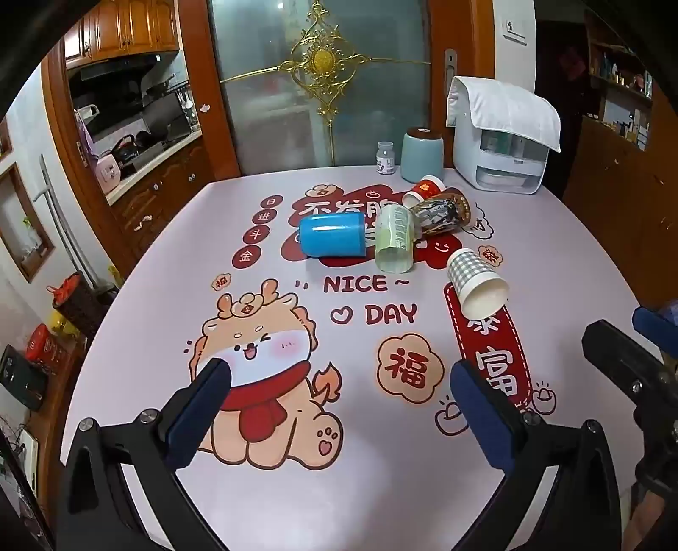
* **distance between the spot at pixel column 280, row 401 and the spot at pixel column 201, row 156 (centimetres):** 219
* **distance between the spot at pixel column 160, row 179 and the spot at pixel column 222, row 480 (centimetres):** 177
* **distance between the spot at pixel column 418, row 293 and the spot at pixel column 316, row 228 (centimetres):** 18
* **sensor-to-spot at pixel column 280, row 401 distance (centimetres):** 27
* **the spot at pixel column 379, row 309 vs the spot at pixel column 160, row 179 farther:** spot at pixel column 160, row 179
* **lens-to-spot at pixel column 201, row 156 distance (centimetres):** 175
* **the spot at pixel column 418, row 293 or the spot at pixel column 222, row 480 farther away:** spot at pixel column 418, row 293
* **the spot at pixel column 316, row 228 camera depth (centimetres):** 39
